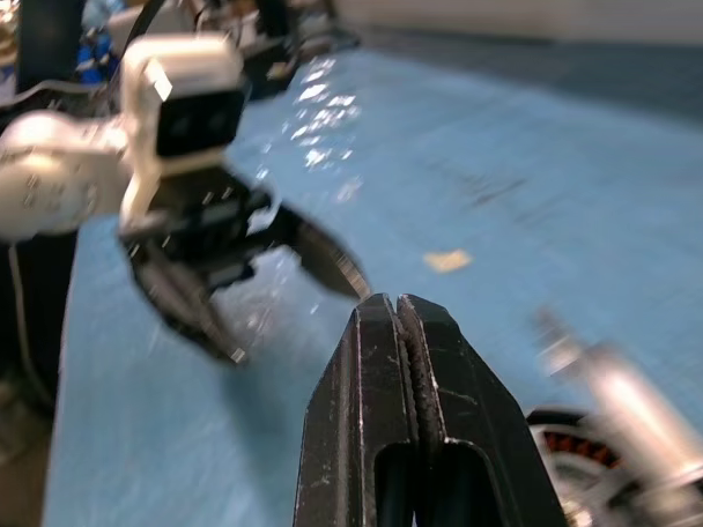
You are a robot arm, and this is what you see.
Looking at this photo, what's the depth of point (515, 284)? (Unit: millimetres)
302

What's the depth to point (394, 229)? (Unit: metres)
0.388

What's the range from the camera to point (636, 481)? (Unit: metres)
0.155

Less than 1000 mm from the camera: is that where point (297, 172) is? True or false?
True

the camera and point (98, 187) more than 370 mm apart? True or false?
False

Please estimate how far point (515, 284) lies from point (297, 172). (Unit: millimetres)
309

